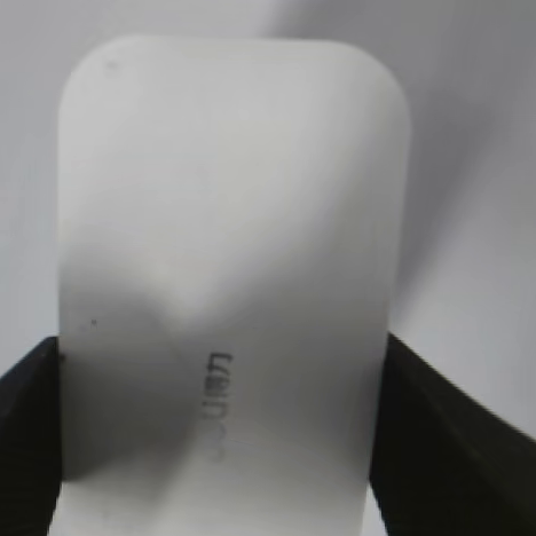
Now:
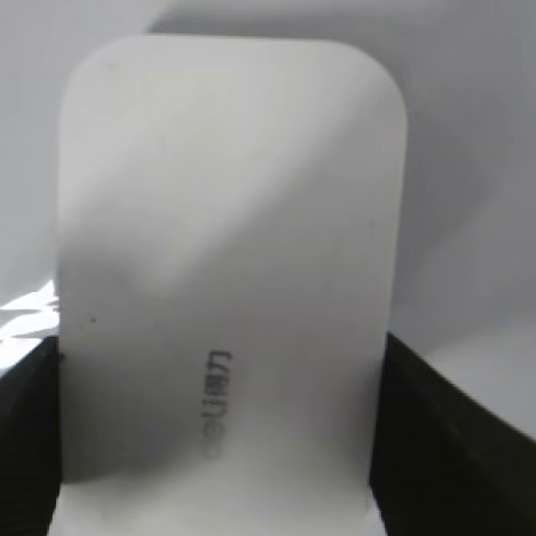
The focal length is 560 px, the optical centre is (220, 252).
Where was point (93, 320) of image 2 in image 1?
moved
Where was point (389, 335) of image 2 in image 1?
on the gripper
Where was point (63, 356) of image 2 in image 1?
on the gripper
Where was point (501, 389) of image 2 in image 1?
[426, 159]
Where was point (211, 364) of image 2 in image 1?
moved
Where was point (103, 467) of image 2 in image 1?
moved
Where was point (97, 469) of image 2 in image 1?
moved
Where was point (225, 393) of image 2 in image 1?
moved
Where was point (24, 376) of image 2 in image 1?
on the gripper
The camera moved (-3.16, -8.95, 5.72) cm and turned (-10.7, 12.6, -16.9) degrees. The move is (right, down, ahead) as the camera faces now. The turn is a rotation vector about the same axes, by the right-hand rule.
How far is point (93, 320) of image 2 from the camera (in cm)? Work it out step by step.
Match in image 1: it moved, so can't triangulate
Depth by eye ≈ 10.1 cm
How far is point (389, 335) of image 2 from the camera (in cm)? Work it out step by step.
Match in image 1: it moves with the camera, so can't triangulate
Depth by eye ≈ 11.5 cm
